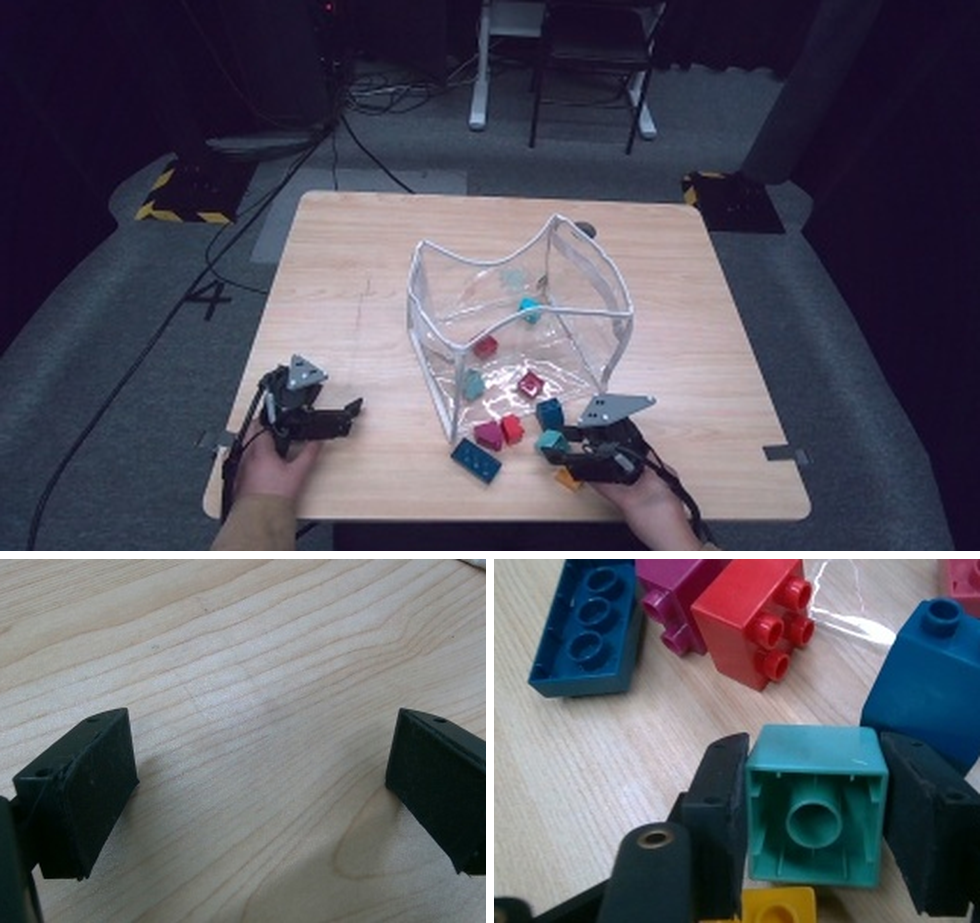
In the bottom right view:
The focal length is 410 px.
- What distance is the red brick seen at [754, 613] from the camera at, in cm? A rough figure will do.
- 11 cm
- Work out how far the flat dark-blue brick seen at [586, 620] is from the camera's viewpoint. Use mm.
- 160 mm
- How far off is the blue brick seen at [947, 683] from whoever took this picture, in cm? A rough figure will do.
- 10 cm
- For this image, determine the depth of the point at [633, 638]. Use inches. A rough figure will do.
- 6 in
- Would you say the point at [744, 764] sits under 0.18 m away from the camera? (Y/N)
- Y
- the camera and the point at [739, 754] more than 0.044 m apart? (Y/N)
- Y
